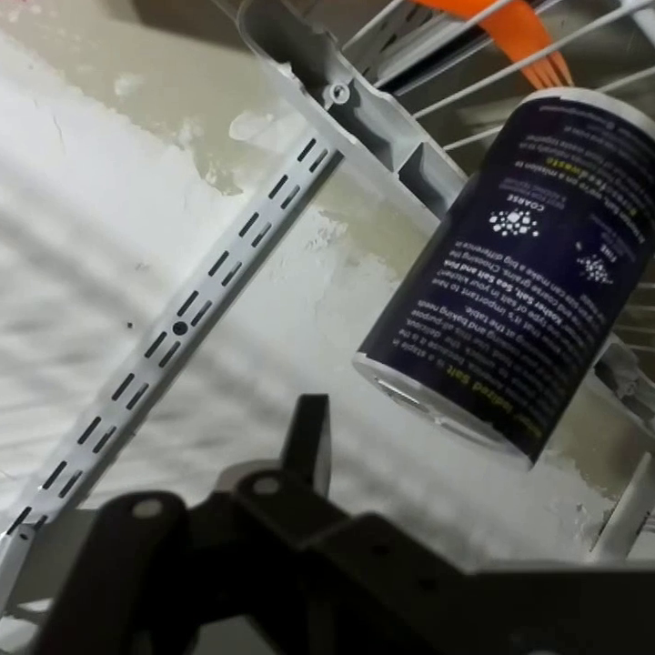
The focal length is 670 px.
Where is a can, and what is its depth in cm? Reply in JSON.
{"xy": [485, 339], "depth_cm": 23.7}
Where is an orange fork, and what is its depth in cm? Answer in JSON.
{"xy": [513, 25], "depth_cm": 26.4}
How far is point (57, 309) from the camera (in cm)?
40.3
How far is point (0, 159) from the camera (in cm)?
38.7
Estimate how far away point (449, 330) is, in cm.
24.0
